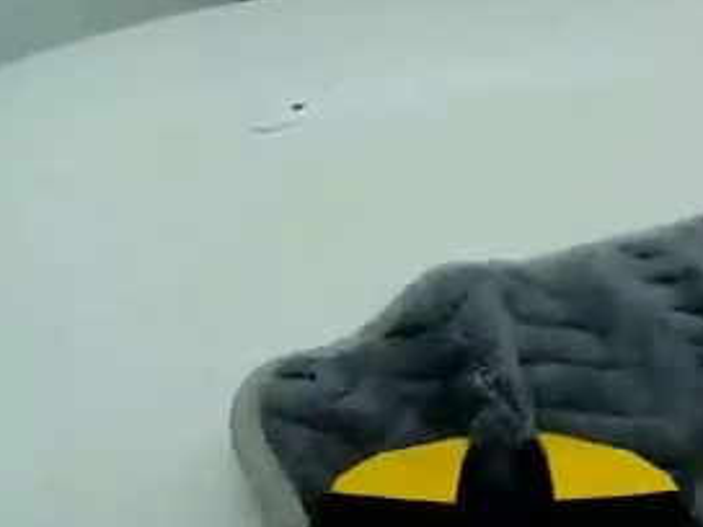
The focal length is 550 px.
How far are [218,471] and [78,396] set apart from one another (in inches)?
2.48

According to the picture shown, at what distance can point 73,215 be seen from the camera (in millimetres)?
267

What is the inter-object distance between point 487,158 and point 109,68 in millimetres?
484

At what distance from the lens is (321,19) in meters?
0.60

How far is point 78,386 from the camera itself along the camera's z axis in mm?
168

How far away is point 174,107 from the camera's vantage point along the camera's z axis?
0.39m

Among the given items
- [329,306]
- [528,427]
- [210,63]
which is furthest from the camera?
[210,63]

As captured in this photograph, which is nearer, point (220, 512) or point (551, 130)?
point (220, 512)

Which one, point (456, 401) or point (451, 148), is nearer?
point (456, 401)

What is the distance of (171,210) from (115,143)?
132 mm

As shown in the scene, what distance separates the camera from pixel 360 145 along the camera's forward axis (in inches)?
11.35

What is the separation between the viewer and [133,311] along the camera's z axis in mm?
197

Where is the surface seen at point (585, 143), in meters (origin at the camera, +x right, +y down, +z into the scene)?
(0.120, -0.062, 0.261)

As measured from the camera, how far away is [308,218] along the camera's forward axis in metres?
0.23

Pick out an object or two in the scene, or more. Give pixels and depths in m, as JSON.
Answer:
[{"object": "white table", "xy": [179, 228], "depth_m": 0.241}]

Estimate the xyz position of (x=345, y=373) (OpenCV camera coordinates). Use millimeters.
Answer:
(-2, 28, 141)

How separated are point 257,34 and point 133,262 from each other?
0.44 meters

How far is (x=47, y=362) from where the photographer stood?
0.18m
